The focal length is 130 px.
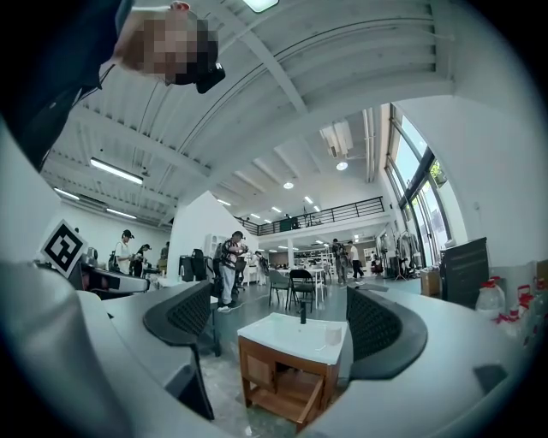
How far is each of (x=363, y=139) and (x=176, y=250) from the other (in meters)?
7.04

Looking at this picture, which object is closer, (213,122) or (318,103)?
(318,103)

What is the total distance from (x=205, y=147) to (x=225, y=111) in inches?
26.79

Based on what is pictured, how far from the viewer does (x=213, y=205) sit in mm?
4354

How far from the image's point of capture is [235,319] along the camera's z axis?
5.653 feet

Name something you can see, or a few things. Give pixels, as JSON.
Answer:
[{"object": "cabinet door", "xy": [313, 405]}]

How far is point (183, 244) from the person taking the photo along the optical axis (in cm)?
293.3

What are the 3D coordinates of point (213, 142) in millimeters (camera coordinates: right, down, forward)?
(-873, -1117, 1589)

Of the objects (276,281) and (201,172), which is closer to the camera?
(201,172)

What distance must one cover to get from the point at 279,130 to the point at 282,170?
18.738ft

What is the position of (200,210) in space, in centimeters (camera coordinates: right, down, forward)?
(-235.5, -30.4, 379.8)

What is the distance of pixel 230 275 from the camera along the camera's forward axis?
2417 millimetres

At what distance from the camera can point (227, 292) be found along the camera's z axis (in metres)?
2.29

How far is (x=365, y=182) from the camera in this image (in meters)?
5.57

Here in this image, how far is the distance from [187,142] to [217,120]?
1.946 ft

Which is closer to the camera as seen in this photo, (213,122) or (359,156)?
(213,122)

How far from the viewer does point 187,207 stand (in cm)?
312.8

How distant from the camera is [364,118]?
2.88 meters
